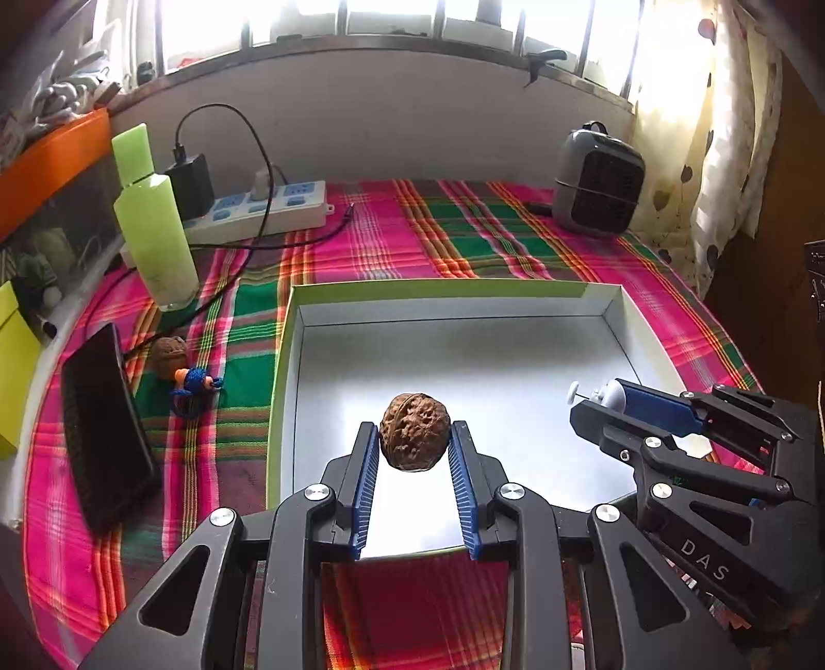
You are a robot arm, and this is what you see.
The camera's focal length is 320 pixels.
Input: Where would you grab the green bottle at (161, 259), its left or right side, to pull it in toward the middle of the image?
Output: right
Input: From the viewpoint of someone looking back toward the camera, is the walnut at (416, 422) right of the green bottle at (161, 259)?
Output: no
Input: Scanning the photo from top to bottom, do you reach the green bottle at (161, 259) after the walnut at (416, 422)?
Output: no
